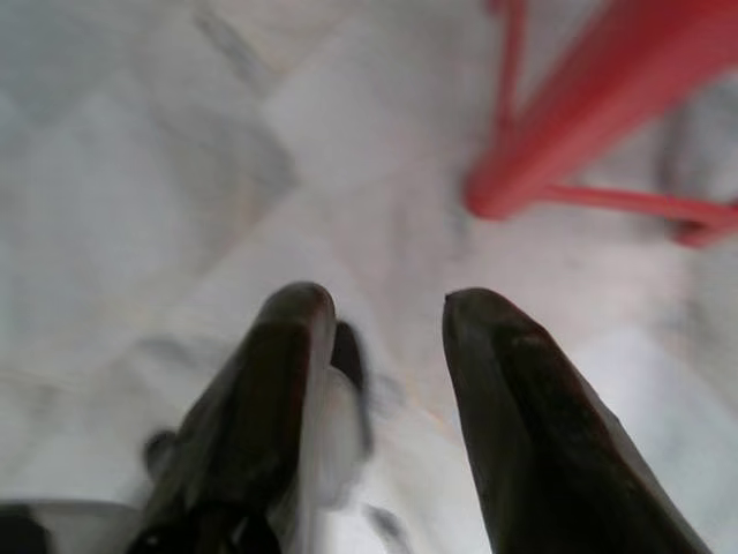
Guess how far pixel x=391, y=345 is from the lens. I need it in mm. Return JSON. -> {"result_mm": 628}
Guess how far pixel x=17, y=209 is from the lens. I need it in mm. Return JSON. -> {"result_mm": 764}
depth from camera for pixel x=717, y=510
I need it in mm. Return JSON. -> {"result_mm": 588}
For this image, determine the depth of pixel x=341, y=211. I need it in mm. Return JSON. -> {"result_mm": 652}
